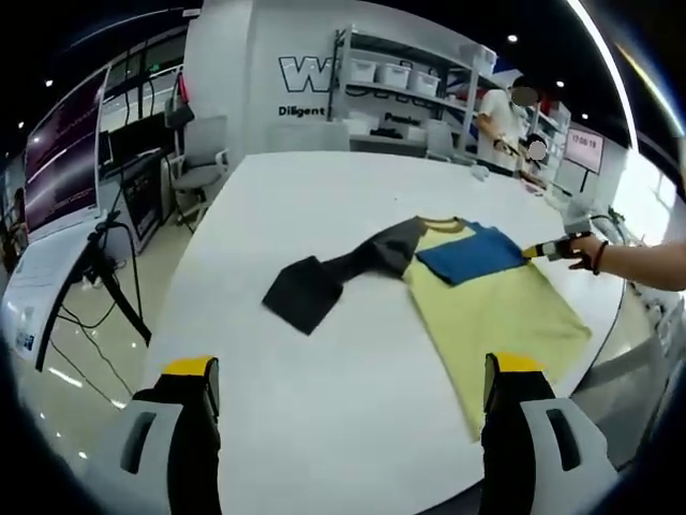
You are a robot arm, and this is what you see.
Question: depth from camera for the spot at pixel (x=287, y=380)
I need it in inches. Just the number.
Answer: 7.9

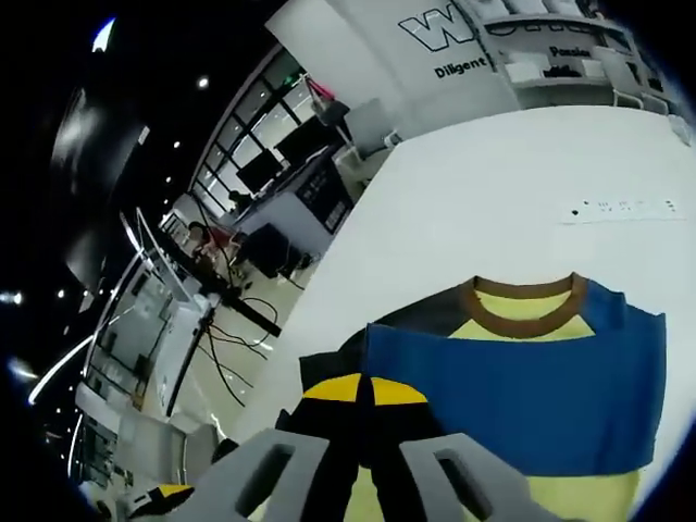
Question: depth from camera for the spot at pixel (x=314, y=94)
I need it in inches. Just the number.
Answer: 68.7

